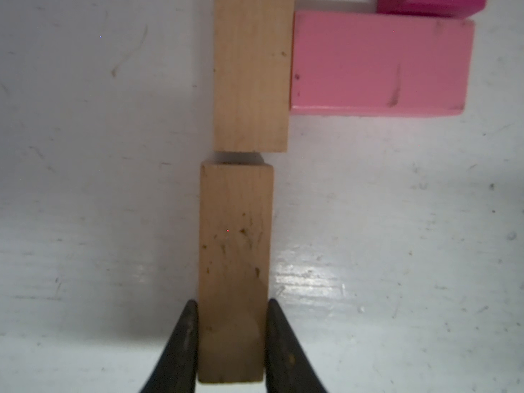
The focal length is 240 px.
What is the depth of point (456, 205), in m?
0.10
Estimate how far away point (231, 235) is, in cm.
8.0
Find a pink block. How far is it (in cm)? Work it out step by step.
Position in the image: (377, 65)
Endpoints: (293, 62), (469, 70)
Apparent size = sqrt((469 - 293)^2 + (70 - 62)^2) = 176 px
True size: about 5.9 cm
Depth = focal length * true size / apparent size = 240 * 5.9 / 176 = 8.0 cm
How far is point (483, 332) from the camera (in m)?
0.11
